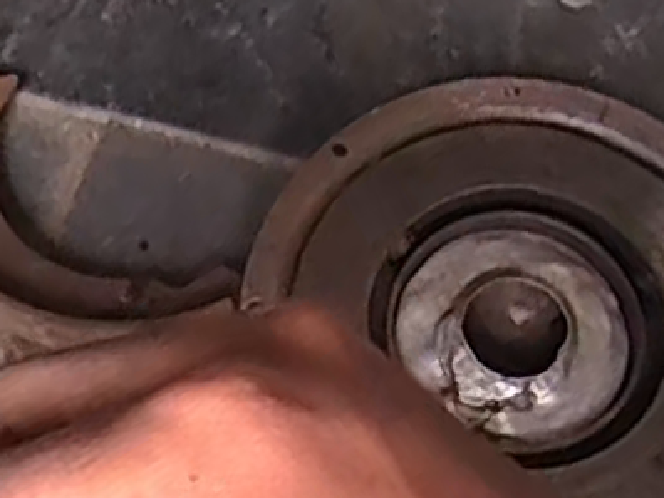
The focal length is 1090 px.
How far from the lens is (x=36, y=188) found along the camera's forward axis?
63.2cm

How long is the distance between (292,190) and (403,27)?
17.5 centimetres

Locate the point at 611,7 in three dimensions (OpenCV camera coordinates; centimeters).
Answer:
(17.5, -15.1, 68.6)

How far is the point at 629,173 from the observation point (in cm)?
56.3

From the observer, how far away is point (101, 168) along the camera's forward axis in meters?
0.635

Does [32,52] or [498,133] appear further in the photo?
[32,52]

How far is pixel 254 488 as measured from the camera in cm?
15.2

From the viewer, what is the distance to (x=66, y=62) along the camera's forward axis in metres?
0.663

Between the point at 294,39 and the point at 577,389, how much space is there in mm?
281

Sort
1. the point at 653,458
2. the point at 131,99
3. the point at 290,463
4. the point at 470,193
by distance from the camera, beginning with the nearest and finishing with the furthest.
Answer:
the point at 290,463, the point at 653,458, the point at 470,193, the point at 131,99

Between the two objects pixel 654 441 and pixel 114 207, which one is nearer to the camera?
pixel 654 441

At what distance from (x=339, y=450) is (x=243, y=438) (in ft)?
0.047

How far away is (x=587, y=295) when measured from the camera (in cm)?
55.7

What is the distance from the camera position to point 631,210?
55.6cm

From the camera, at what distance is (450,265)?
0.568 metres

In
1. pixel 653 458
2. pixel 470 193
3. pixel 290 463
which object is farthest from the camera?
pixel 470 193

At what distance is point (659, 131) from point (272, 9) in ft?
0.832

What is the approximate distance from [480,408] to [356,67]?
0.776ft

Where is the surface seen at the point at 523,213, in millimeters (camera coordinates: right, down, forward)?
(101, -18, 568)

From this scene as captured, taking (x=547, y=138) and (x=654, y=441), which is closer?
(x=654, y=441)

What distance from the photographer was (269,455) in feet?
0.503

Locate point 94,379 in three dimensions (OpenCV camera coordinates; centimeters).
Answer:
(-4.0, 2.2, 18.3)
